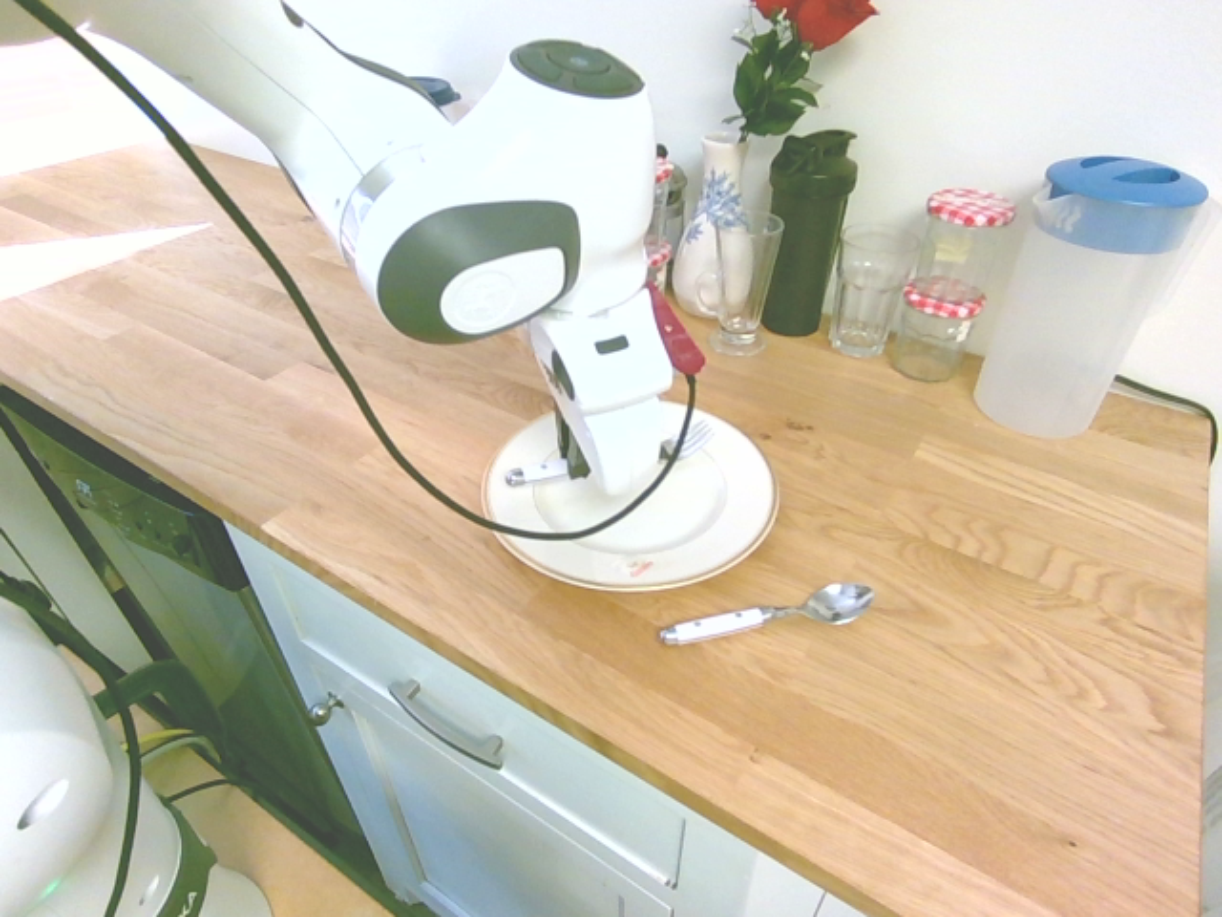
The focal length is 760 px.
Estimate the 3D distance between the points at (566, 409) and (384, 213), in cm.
21.4
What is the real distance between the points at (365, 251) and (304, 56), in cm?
10.3
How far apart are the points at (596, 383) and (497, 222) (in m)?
0.122
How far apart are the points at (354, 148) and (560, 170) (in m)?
0.107
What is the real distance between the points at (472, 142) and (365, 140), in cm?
6.3
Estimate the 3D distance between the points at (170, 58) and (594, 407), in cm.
26.6
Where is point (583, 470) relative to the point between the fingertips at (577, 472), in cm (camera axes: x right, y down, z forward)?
0.5, -0.2, -1.5
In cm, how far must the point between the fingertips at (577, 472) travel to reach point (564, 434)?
5.5
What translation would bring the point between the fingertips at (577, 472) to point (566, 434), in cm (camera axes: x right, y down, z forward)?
-0.7, -3.1, -5.1
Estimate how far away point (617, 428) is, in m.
0.471
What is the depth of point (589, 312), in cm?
45.5
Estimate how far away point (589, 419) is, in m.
0.466
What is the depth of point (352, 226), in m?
0.377
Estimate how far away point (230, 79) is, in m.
0.359
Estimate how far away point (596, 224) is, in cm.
40.7
